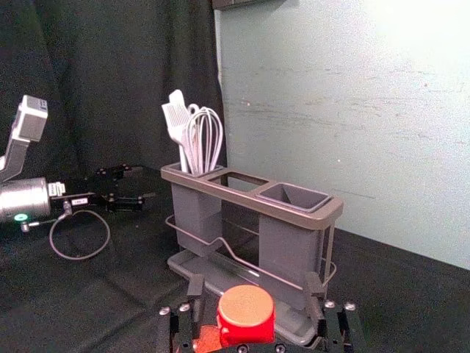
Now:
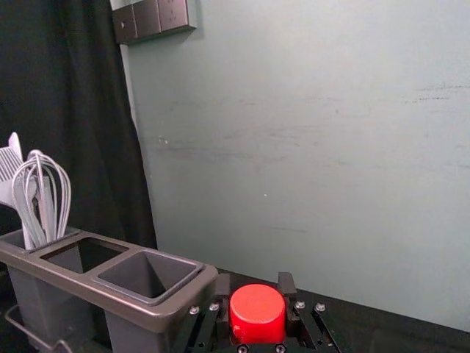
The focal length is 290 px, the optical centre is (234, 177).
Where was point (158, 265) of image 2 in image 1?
[292, 194]
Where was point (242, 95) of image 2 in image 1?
[329, 64]
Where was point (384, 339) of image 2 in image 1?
[450, 283]
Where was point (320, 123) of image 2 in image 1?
[406, 96]
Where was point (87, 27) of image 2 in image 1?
out of view
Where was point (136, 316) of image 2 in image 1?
[295, 218]
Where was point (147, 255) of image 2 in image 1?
[284, 186]
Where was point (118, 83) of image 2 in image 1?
[210, 47]
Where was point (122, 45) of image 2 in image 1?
[216, 11]
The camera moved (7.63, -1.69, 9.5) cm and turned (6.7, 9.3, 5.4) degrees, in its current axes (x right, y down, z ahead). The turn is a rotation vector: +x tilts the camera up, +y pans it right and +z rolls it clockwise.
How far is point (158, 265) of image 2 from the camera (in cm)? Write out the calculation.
Match in image 1: (292, 194)
Lens distortion: small
With the camera's turn undone = (292, 194) rotated by (-6.7, -9.3, -5.4) degrees = (248, 224)
Disparity in x = 248 - 158 = 90 px
Pixels from centre = 248 - 234 = 14 px
Depth = (focal length × move right - pixels from centre × move ahead) / disparity = (290 × 7.63 - 14 × 9.5) / 90 = (2212.7 - 133) / 90 = 2079.7 / 90 = 23.1 cm
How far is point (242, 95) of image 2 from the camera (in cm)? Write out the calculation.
Match in image 1: (329, 64)
Lens distortion: small
With the camera's turn undone = (329, 64) rotated by (-6.7, -9.3, -5.4) degrees = (268, 99)
Disparity in x = 268 - 242 = 26 px
Pixels from centre = 268 - 234 = 34 px
Depth = (focal length × move right - pixels from centre × move ahead) / disparity = (290 × 7.63 - 34 × 9.5) / 26 = (2212.7 - 323) / 26 = 1889.7 / 26 = 72.7 cm
